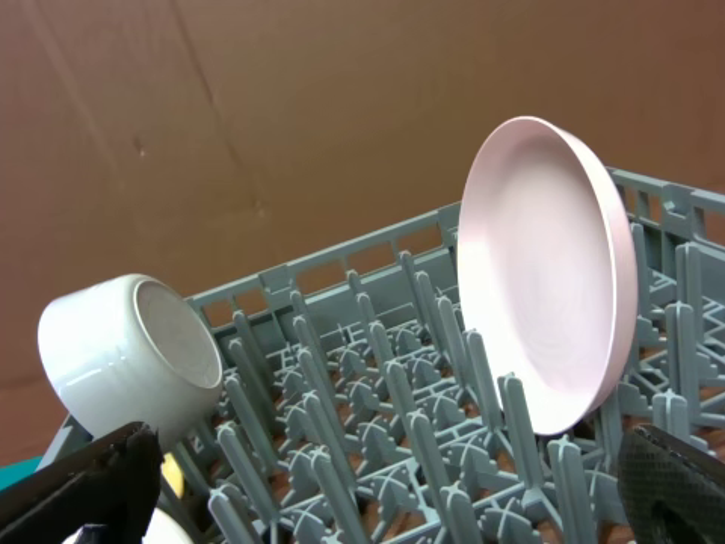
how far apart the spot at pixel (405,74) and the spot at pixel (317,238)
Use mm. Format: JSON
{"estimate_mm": 224}
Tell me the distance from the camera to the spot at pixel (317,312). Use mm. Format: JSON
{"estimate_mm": 514}
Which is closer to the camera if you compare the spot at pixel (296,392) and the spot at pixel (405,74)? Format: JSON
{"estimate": "spot at pixel (296,392)"}
